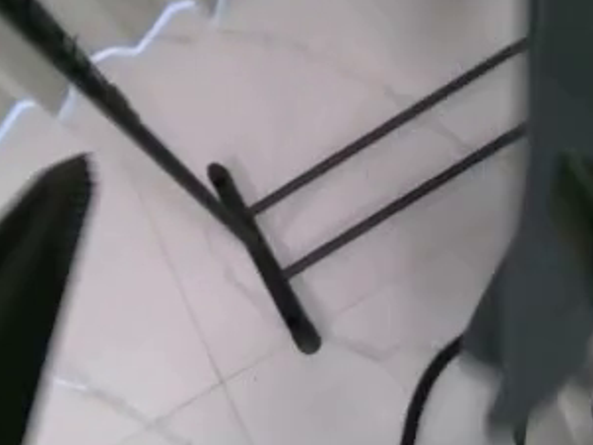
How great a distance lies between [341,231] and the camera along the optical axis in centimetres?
112.8

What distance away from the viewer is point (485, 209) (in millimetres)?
1075

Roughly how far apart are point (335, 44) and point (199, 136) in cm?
33.4

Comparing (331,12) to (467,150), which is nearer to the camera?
(467,150)

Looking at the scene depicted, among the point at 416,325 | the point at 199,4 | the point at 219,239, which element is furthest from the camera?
the point at 199,4

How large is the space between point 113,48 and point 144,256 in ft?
1.72

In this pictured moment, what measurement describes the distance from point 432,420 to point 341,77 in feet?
2.14

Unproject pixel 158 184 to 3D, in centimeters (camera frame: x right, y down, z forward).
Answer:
(-27.6, -7.7, 127.0)

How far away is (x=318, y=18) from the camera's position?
52.02 inches

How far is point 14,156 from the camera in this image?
1.39 metres

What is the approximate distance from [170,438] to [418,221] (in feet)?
1.80

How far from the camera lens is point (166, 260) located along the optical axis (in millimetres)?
1197

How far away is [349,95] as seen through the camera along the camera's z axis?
1.23 metres

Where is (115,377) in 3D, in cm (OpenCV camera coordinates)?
(-32.2, 27.5, 113.4)

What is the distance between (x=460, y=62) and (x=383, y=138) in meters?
0.21

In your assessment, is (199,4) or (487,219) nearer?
(487,219)

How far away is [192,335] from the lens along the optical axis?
1127 mm

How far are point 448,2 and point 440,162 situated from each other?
35.5 cm

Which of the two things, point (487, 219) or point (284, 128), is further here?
point (284, 128)

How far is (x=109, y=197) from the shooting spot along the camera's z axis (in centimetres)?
128.1

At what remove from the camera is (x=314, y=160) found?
1.20 m

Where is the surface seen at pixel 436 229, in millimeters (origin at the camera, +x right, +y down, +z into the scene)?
(234, 11, 1084)

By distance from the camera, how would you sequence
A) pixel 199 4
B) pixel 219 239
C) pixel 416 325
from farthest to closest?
pixel 199 4 > pixel 219 239 > pixel 416 325
